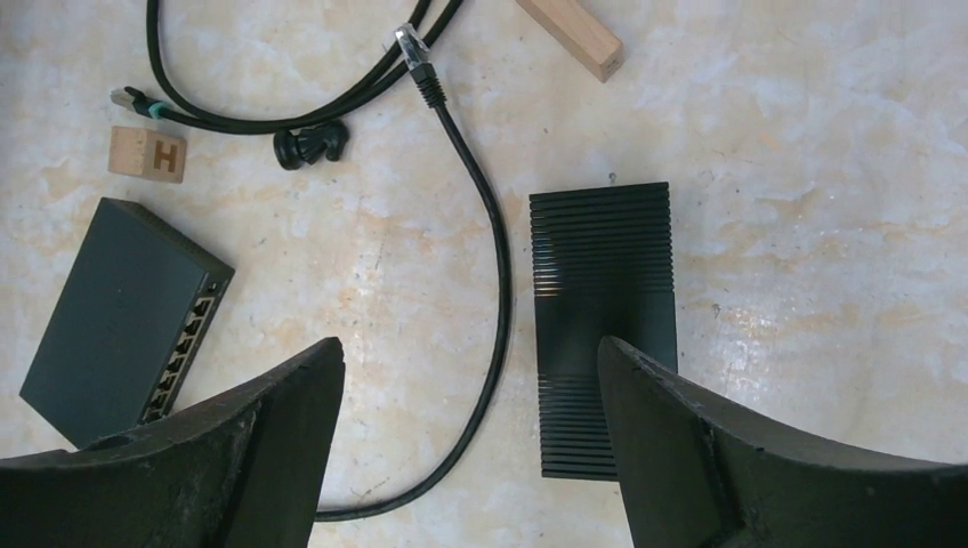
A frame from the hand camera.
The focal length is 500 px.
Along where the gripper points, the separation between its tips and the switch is 11.1 centimeters.
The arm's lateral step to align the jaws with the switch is 23.9 centimeters left.
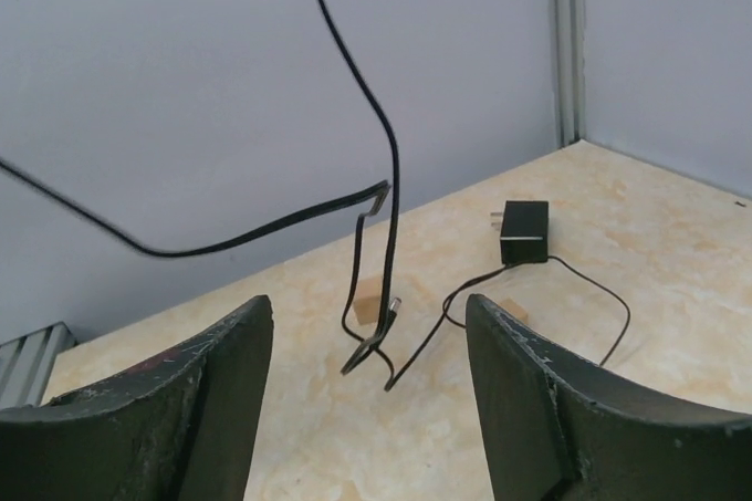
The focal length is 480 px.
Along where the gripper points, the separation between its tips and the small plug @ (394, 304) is 16.6 centimeters.
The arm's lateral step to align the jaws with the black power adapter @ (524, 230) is 14.1 centimeters right.
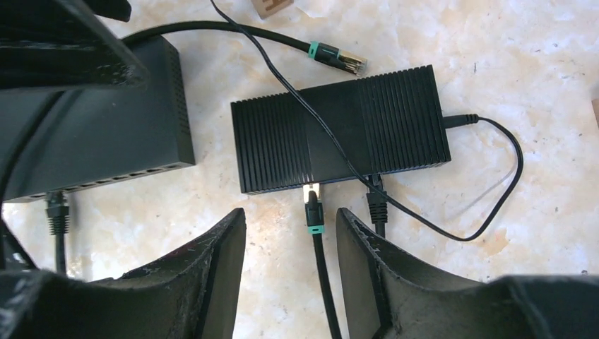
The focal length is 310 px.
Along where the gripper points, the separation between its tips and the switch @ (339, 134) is 7.0 centimeters.
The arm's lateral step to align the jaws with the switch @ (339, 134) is 3.1 centimeters right.
